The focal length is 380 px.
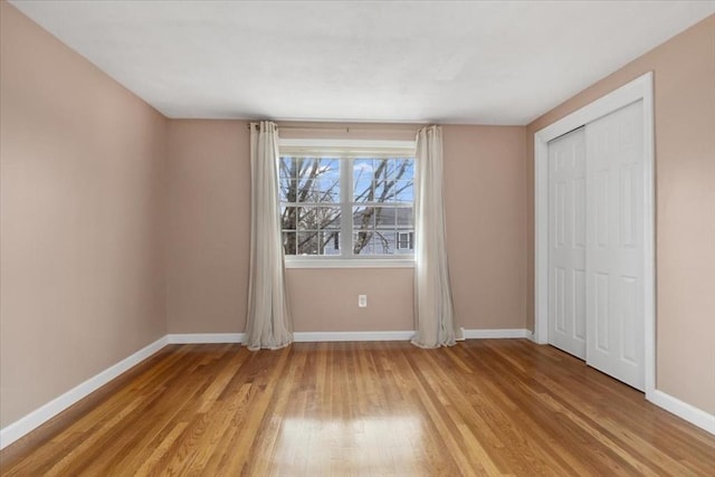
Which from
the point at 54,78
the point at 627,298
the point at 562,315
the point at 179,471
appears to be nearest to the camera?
the point at 179,471

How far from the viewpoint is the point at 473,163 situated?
4.35 m

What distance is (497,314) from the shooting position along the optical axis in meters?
4.37

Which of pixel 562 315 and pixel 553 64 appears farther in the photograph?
pixel 562 315

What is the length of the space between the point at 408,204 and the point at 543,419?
2.64 meters

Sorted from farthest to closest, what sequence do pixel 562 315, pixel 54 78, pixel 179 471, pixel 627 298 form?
pixel 562 315, pixel 627 298, pixel 54 78, pixel 179 471

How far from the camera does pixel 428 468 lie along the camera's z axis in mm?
1876

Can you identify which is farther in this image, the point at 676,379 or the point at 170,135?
the point at 170,135

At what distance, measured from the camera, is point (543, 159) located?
13.4ft

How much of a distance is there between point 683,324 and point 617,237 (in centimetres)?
84

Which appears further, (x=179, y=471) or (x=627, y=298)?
(x=627, y=298)

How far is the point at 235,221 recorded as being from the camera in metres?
4.17

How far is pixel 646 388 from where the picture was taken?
2691 millimetres

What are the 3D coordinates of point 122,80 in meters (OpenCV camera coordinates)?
(-1.94, -1.30, 3.15)

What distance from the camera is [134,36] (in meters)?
2.44

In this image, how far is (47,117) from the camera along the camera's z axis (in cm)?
240

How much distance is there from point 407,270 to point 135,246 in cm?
275

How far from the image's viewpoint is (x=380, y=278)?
169 inches

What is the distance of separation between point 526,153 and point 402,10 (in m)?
2.80

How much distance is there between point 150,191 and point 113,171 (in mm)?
638

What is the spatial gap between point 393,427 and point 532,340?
8.42ft

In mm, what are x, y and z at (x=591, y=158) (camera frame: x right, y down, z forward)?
(2040, -701, 3322)

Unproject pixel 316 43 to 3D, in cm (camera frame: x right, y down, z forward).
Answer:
(-27, -128, 250)
